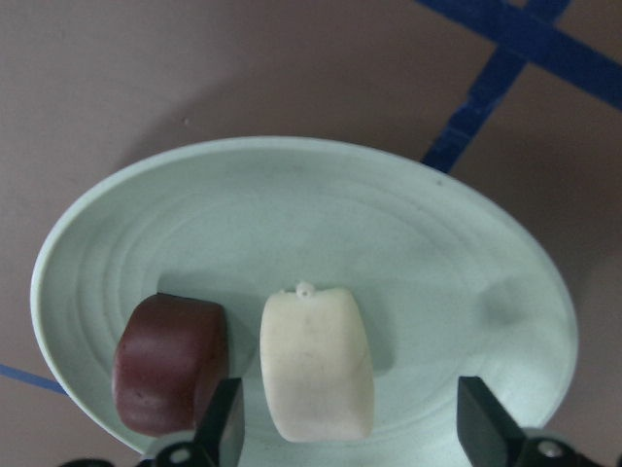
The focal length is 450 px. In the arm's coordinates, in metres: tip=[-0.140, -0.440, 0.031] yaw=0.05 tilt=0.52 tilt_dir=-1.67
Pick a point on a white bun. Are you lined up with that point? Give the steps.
White bun: pixel (317, 361)
Spot straight below the gripper: (348, 396)
Error right in the image ≈ -0.011 m
Error up in the image ≈ 0.018 m
Image right, in the arm's axes = (cos(yaw), sin(yaw)) = (cos(0.05), sin(0.05)) = (0.999, 0.050)
Image up, in the arm's axes = (-sin(yaw), cos(yaw)) = (-0.050, 0.999)
Move = error right × image right + error up × image up = -0.011 × (0.999, 0.050) + 0.018 × (-0.050, 0.999) = (-0.012, 0.017) m
Goal = tip + move = (-0.140, -0.440) + (-0.012, 0.017) = (-0.152, -0.423) m
Distance to move = √((-0.012)² + 0.017²) = 0.021 m
Lined up (within 0.02 m)? 0.021 ≥ 0.02, so no
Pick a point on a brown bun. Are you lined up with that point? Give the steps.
Brown bun: pixel (166, 359)
Spot straight below the gripper: (348, 396)
Error right in the image ≈ -0.066 m
Error up in the image ≈ 0.010 m
Image right, in the arm's axes = (cos(yaw), sin(yaw)) = (cos(0.05), sin(0.05)) = (0.999, 0.050)
Image up, in the arm's axes = (-sin(yaw), cos(yaw)) = (-0.050, 0.999)
Move = error right × image right + error up × image up = -0.066 × (0.999, 0.050) + 0.010 × (-0.050, 0.999) = (-0.066, 0.007) m
Goal = tip + move = (-0.140, -0.440) + (-0.066, 0.007) = (-0.206, -0.433) m
Distance to move = √((-0.066)² + 0.007²) = 0.066 m
Lined up (within 0.02 m)? 0.066 ≥ 0.02, so no
